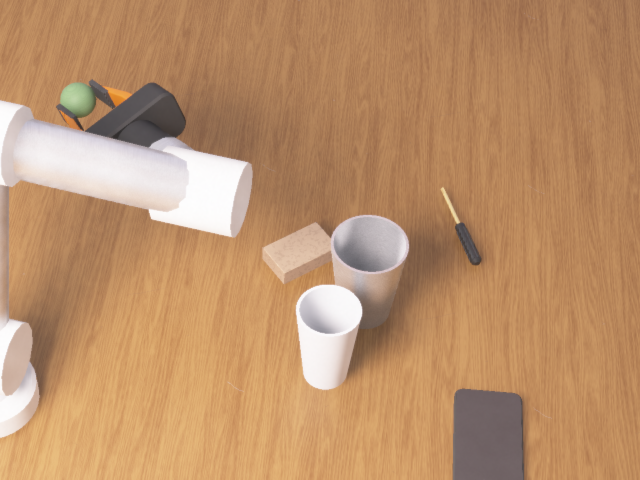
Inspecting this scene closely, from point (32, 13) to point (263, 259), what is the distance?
1.800 ft

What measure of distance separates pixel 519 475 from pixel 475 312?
0.22 meters

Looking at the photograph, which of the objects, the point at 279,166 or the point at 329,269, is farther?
the point at 279,166

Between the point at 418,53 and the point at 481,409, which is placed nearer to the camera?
the point at 481,409

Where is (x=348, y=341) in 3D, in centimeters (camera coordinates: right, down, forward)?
(3.0, 10.6, 144.8)

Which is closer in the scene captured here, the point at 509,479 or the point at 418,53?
the point at 509,479

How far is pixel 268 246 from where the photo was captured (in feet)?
5.31

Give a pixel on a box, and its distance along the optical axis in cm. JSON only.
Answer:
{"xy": [298, 253], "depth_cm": 161.4}

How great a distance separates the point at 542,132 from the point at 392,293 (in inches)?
15.21

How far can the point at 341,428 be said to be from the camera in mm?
1482

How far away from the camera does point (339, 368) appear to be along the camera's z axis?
1485 millimetres

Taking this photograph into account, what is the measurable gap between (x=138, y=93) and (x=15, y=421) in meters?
0.37

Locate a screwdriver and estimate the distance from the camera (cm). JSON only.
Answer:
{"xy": [464, 235], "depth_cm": 165.3}

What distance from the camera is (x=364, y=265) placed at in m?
1.58

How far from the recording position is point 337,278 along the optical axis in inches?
59.91

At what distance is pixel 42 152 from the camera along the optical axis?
4.238 ft

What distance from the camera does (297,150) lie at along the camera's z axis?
1.75 m

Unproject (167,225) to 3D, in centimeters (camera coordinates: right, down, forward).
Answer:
(-18.3, -1.7, 166.4)

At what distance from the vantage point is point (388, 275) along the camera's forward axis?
58.62 inches
